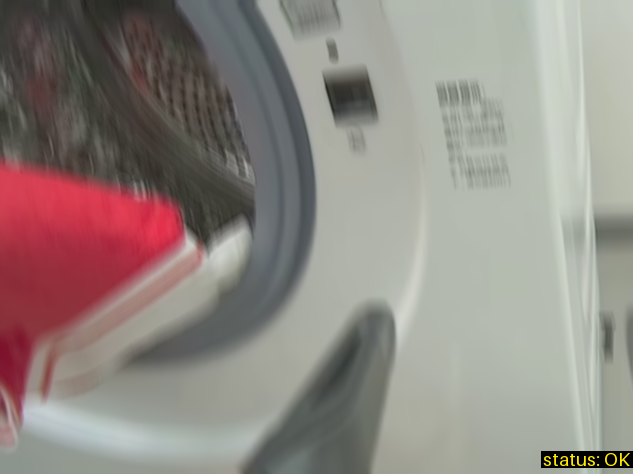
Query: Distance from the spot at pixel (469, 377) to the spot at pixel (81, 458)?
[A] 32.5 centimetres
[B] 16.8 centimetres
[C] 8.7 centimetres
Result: A
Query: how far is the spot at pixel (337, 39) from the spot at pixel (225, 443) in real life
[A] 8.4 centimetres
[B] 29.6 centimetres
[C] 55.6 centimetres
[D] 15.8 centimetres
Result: B
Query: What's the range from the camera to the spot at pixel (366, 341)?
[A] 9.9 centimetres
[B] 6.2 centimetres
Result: A
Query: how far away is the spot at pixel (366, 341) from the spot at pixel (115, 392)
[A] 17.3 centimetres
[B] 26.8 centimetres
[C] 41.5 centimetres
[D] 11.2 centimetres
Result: C
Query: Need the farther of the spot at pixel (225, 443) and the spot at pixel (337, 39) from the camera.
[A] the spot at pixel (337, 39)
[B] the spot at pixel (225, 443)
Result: B
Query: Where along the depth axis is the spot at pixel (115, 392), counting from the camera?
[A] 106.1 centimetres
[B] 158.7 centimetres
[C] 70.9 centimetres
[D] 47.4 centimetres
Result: D
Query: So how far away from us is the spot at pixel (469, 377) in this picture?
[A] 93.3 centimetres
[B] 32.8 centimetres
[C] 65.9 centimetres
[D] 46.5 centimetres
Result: B
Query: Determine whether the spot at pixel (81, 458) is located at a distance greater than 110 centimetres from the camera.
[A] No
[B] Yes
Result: A
